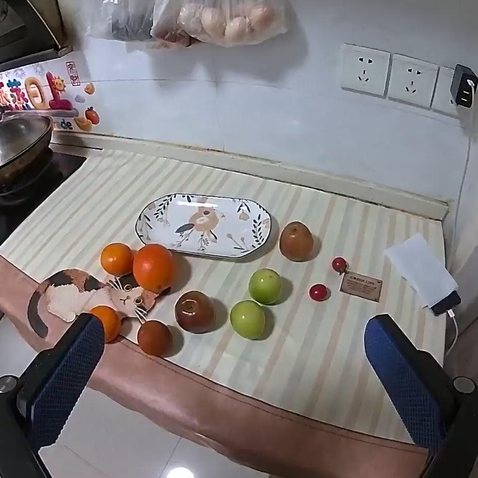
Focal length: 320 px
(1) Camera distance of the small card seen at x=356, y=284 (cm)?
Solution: about 53.6 centimeters
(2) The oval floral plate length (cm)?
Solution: about 28.1 centimeters
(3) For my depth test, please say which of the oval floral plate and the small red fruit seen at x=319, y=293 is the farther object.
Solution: the oval floral plate
